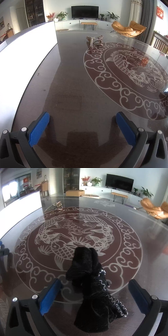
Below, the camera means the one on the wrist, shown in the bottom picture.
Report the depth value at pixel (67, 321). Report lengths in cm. 8.0
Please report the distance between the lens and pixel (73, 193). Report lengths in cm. 229.9
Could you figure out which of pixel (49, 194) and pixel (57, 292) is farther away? pixel (49, 194)
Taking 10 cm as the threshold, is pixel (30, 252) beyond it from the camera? yes
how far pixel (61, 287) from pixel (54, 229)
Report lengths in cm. 15.7
